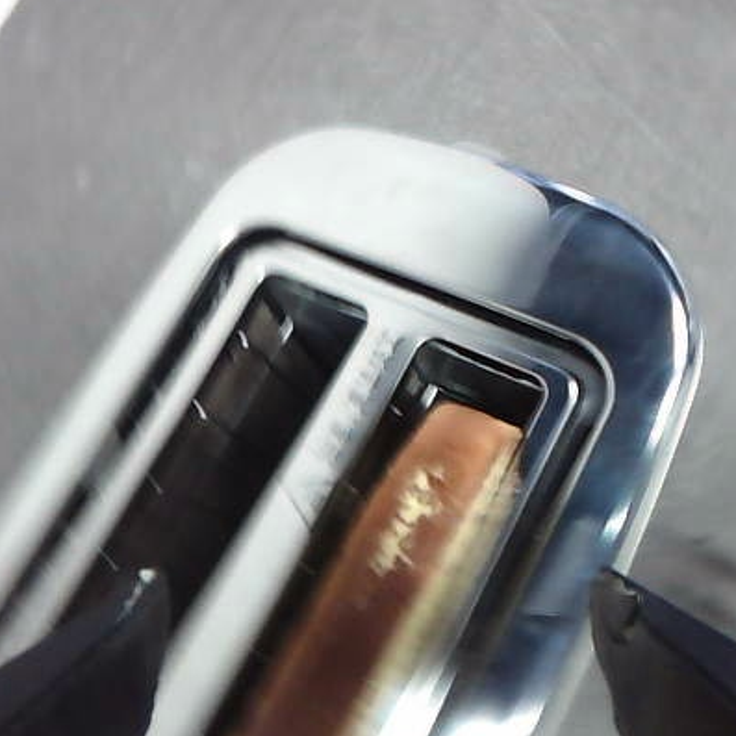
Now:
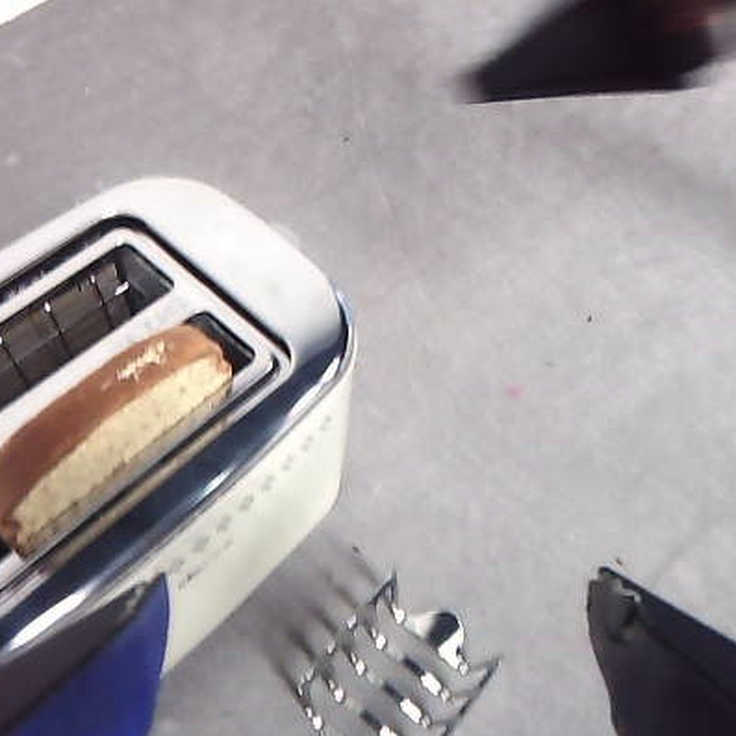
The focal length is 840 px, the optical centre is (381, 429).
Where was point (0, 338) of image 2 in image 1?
[158, 485]
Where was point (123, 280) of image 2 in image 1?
[284, 319]
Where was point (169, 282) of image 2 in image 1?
[357, 310]
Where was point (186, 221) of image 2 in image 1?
[341, 201]
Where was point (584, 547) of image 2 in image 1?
out of view
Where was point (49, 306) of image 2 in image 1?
[204, 410]
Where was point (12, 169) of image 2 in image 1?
[87, 192]
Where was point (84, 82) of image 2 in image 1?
[122, 45]
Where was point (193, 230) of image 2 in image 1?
[359, 211]
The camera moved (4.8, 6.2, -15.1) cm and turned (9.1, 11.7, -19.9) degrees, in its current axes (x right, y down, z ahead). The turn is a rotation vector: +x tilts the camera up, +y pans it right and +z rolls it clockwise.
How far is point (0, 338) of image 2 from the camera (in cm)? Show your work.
In image 1: (158, 485)
Lens distortion: small
Corrected for the turn = (158, 485) rotated by (-9.1, -11.7, 19.9) degrees = (-72, 510)
Disparity in y = 510 - 338 = 172 px
Pixels from centre = 510 - 429 = 81 px
Depth = (focal length * move down - pixels from centre * move ahead) / disparity = (840 * 6.2 - 81 * (-15.1)) / 172 = (5208 - (-1223.1)) / 172 = 6431.1 / 172 = 37.4 cm
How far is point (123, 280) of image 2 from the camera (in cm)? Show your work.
In image 1: (284, 319)
Lens distortion: small
Corrected for the turn = (284, 319) rotated by (-9.1, -11.7, 19.9) degrees = (131, 392)
Disparity in y = 392 - 280 = 112 px
Pixels from centre = 392 - 429 = -37 px
Depth = (focal length * move down - pixels from centre * move ahead) / disparity = (840 * 6.2 - (-37) * (-15.1)) / 112 = (5208 - 558.7) / 112 = 4649.3 / 112 = 41.5 cm
